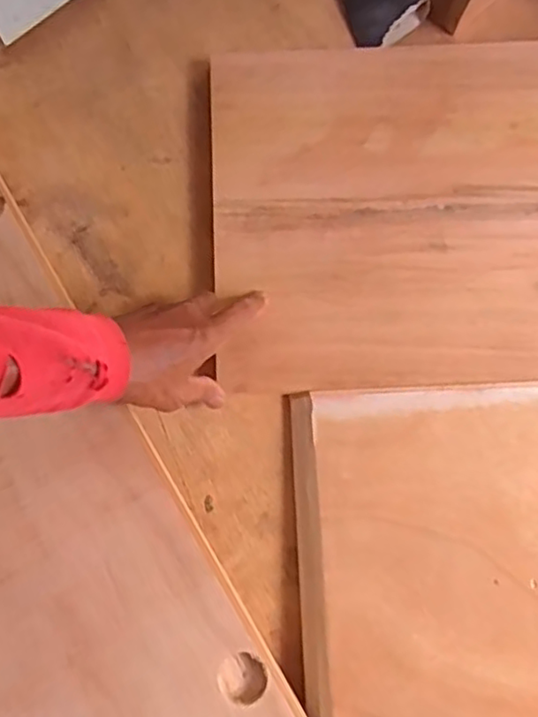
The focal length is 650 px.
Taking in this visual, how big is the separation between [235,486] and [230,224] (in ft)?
0.782

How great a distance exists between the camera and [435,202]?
0.601 metres

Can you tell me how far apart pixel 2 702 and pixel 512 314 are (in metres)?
0.509

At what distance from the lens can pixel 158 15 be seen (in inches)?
26.52

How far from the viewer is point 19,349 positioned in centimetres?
39.0

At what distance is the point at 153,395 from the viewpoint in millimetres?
481

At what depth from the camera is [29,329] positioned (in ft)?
1.312

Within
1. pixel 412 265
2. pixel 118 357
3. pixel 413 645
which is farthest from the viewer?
pixel 412 265

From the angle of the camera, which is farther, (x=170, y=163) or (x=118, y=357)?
(x=170, y=163)

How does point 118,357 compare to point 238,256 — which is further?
point 238,256

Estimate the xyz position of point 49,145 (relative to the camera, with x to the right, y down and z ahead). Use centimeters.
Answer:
(-21.9, -21.3, 63.5)

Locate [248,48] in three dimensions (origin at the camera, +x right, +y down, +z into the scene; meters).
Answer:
(-0.021, -0.322, 0.657)

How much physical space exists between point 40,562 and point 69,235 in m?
0.298

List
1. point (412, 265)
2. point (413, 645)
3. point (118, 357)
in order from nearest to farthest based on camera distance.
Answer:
1. point (118, 357)
2. point (413, 645)
3. point (412, 265)

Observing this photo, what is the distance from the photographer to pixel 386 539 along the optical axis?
0.530 meters

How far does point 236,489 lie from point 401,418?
0.507ft

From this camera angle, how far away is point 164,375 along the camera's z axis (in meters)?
0.476

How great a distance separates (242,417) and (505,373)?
0.763 feet

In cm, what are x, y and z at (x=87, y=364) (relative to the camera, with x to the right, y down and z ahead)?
(-11.9, 0.3, 42.4)

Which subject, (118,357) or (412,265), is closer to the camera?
(118,357)

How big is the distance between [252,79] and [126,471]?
40.0cm

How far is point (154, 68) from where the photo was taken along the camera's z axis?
659 millimetres

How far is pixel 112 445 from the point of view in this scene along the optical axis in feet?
1.687
